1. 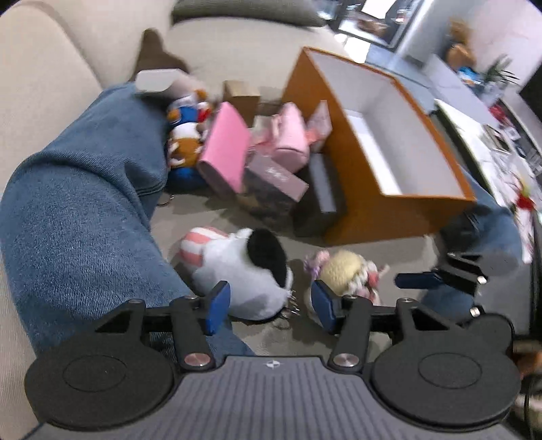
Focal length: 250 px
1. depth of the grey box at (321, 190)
~0.266 m
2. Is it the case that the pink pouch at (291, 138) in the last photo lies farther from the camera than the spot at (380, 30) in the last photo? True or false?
false
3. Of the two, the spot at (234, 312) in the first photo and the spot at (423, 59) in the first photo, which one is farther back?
the spot at (423, 59) in the first photo
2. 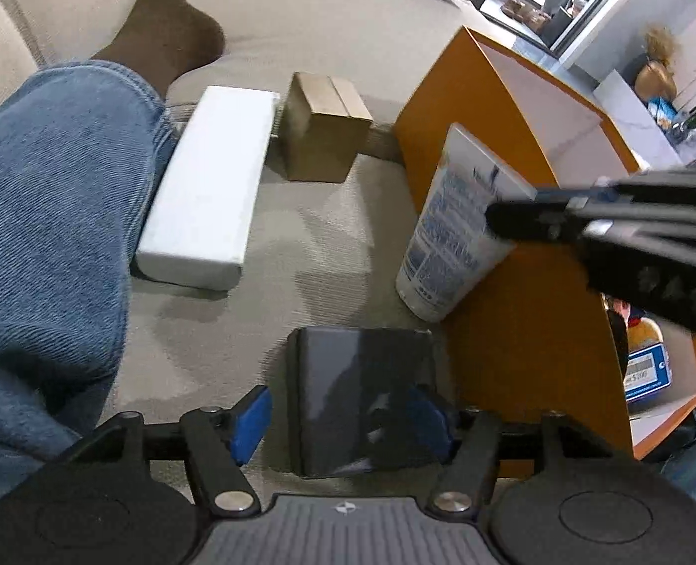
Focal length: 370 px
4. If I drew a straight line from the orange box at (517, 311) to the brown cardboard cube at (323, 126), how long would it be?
~0.157 m
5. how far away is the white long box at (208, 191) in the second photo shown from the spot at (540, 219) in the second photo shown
~0.168 m
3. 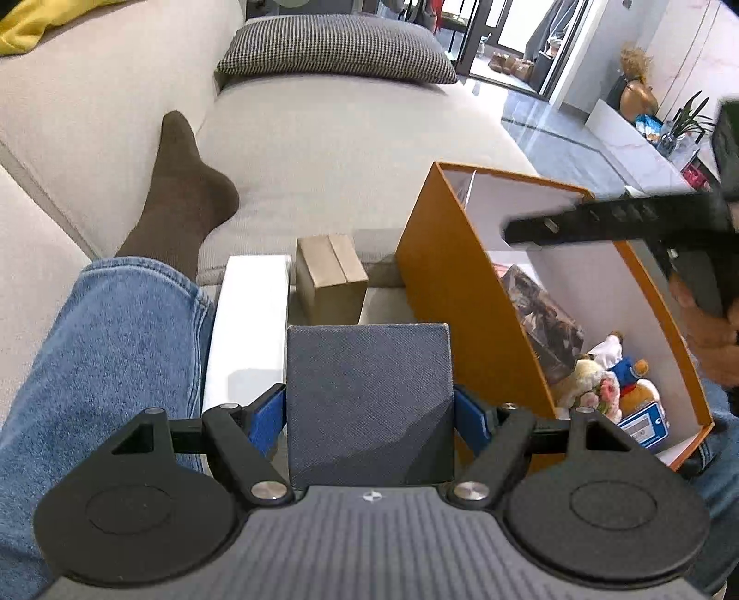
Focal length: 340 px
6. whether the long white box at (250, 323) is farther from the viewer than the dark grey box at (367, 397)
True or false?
true
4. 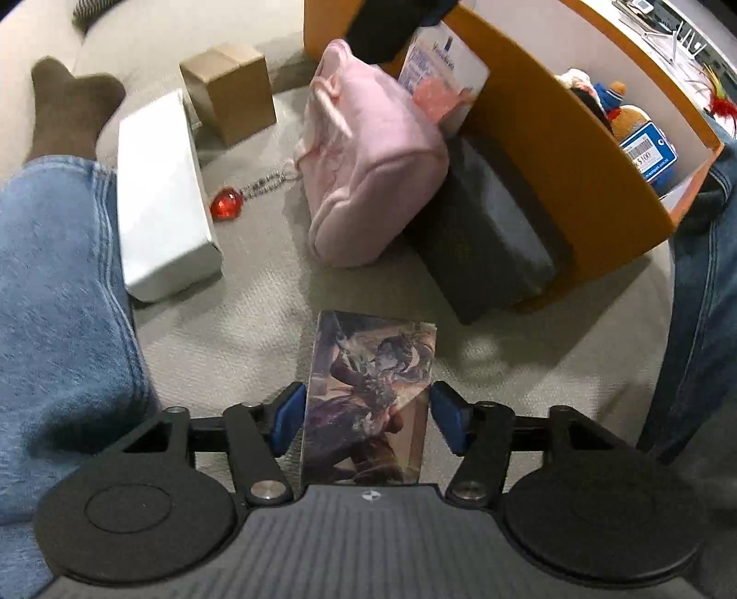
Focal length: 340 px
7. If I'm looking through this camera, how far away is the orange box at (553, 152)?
~0.114 m
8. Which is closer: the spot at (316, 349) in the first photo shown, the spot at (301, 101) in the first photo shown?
the spot at (316, 349) in the first photo shown
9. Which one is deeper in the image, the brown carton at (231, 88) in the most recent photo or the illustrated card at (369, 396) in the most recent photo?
the brown carton
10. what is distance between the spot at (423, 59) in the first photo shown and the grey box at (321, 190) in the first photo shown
~3.030 m
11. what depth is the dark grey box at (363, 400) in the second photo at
~0.174 m
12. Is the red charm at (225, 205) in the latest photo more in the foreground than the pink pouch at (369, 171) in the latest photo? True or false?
false
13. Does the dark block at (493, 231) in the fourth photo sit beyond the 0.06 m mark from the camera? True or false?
true
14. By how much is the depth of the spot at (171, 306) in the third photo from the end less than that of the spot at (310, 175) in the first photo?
0.085 m
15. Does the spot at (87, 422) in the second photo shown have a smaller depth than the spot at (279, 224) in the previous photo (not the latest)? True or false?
true
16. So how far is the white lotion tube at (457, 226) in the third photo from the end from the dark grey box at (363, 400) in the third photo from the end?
~0.096 m
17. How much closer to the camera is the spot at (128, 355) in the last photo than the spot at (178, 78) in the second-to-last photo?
0.273 m
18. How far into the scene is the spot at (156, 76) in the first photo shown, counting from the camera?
~0.250 m
